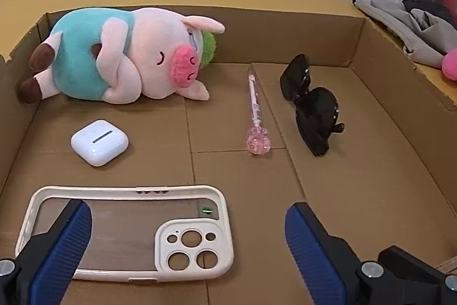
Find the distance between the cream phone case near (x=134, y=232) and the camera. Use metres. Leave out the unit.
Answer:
0.212
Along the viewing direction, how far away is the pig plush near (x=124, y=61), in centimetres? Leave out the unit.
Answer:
28.7
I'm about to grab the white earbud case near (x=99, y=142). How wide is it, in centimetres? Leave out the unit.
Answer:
4.1
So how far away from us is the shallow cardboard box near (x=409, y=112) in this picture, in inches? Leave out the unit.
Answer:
11.7
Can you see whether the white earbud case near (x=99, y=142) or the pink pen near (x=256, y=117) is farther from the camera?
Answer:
pink pen
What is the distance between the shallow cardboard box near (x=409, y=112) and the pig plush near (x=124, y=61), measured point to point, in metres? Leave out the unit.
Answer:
0.321
